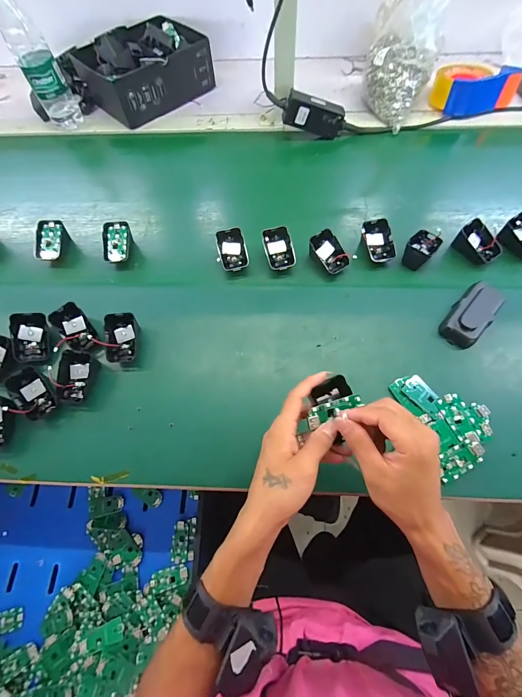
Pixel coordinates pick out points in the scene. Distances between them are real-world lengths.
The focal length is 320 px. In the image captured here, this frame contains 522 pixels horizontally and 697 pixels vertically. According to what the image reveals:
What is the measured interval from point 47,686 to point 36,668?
38 mm

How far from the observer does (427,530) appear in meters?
0.283

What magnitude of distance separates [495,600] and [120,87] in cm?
94.7

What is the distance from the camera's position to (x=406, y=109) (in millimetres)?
666

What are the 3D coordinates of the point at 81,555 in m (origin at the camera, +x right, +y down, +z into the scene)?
(-0.321, 0.370, 0.576)

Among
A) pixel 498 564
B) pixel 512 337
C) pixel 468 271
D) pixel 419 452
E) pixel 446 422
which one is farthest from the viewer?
pixel 498 564

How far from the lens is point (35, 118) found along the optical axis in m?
0.731

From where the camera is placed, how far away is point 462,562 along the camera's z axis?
282 mm

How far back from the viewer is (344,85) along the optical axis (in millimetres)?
741

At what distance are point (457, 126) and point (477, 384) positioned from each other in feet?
1.972

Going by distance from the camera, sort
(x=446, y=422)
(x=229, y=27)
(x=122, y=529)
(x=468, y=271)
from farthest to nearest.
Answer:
(x=229, y=27), (x=122, y=529), (x=468, y=271), (x=446, y=422)

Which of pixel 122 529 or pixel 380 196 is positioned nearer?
pixel 122 529

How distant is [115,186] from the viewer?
0.855m

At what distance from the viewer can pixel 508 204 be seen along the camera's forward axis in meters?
0.579

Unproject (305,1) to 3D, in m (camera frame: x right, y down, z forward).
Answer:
(0.101, -0.786, 0.730)

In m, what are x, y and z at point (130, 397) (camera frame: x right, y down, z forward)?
(-0.184, 0.070, 0.455)

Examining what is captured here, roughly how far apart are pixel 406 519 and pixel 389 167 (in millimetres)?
749

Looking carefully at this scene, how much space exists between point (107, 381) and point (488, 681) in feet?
1.690

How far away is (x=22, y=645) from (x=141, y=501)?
272 mm

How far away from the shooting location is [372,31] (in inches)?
28.02

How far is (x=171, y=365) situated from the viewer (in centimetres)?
47.0

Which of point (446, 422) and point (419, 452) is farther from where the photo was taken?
point (446, 422)

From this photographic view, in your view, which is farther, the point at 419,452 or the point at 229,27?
the point at 229,27
